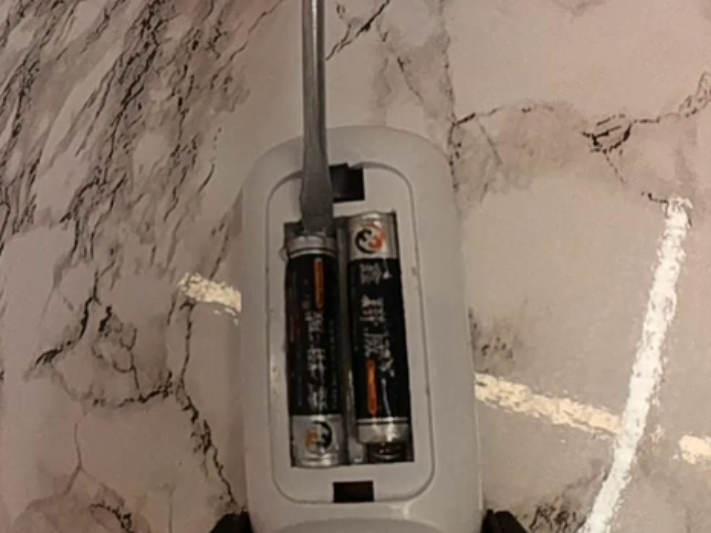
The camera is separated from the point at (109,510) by 108 millimeters.
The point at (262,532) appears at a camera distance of 83 millimeters.
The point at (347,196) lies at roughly 97 millimeters from the camera.
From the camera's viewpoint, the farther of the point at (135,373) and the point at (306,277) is the point at (135,373).
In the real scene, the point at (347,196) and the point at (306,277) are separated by 18 millimeters, point to point.
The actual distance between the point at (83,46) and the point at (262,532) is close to 153 millimeters.
